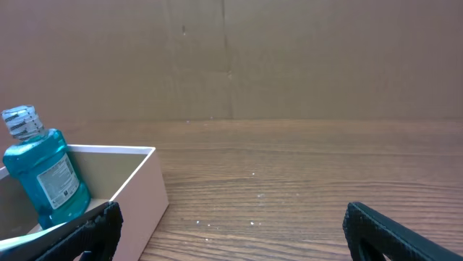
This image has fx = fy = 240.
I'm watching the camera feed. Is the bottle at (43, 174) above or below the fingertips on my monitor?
above

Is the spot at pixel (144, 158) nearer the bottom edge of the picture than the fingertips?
no

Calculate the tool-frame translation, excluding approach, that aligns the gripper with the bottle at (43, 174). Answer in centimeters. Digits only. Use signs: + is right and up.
-23.5, -10.2

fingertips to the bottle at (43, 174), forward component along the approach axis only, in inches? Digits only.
6.7

